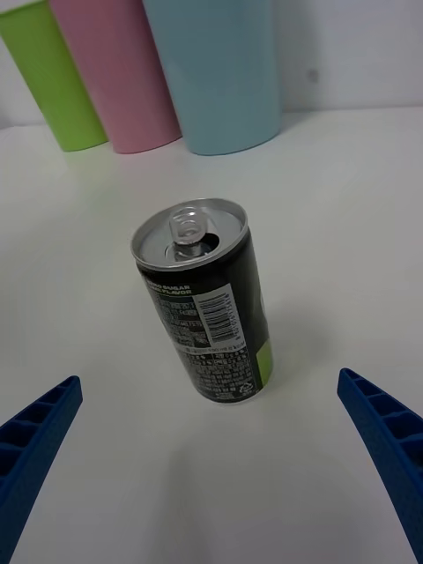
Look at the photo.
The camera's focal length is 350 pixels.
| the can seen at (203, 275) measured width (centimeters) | 4.9 |
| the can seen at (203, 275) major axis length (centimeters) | 11.1 |
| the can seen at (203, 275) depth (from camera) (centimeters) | 13.6 |
